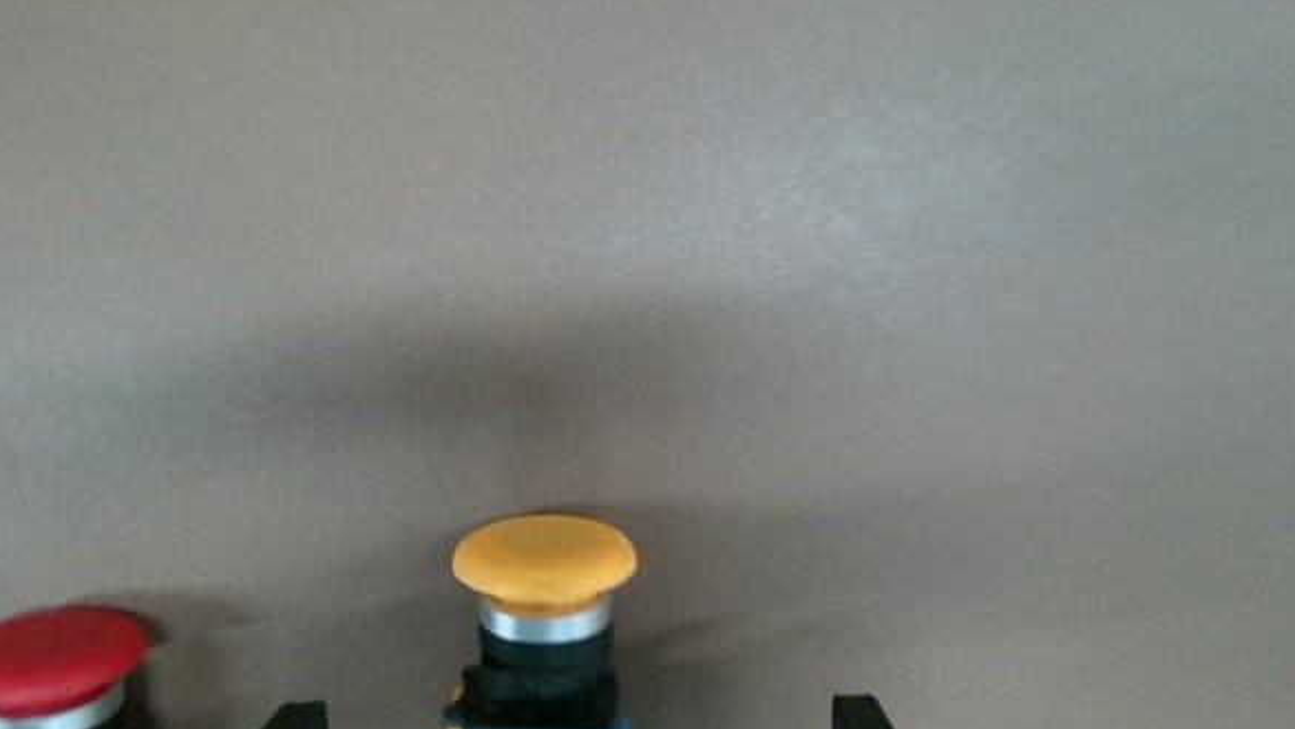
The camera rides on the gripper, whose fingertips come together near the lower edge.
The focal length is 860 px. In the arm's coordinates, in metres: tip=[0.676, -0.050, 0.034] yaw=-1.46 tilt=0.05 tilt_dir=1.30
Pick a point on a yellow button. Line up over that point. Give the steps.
Yellow button: at (542, 701)
Spot straight below the gripper: (591, 666)
Gap right in the image: about -0.011 m
Gap up in the image: about -0.008 m
Image right, in the arm's axes = (cos(yaw), sin(yaw)) = (cos(-1.46), sin(-1.46)) = (0.111, -0.994)
Image up, in the arm's axes = (-sin(yaw), cos(yaw)) = (0.994, 0.111)
Move = gap right * image right + gap up * image up = -0.011 * (0.111, -0.994) + (-0.008) * (0.994, 0.111) = (-0.009, 0.010) m
New position = tip + move = (0.676, -0.050) + (-0.009, 0.010) = (0.667, -0.040) m
Distance to move = sqrt((-0.009)^2 + 0.010^2) = 0.013 m
Lined up before the move (within 0.02 m)? 0.013 < 0.02, so yes
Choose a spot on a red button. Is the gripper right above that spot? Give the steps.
Red button: at (40, 721)
Spot straight below the gripper: (591, 666)
Gap right in the image: about -0.122 m
Gap up in the image: about -0.012 m
Image right, in the arm's axes = (cos(yaw), sin(yaw)) = (cos(-1.46), sin(-1.46)) = (0.111, -0.994)
Image up, in the arm's axes = (-sin(yaw), cos(yaw)) = (0.994, 0.111)
Move = gap right * image right + gap up * image up = -0.122 * (0.111, -0.994) + (-0.012) * (0.994, 0.111) = (-0.025, 0.120) m
New position = tip + move = (0.676, -0.050) + (-0.025, 0.120) = (0.651, 0.070) m
Distance to move = sqrt((-0.025)^2 + 0.120^2) = 0.123 m
Lined up (within 0.02 m)? 0.123 >= 0.02, so no
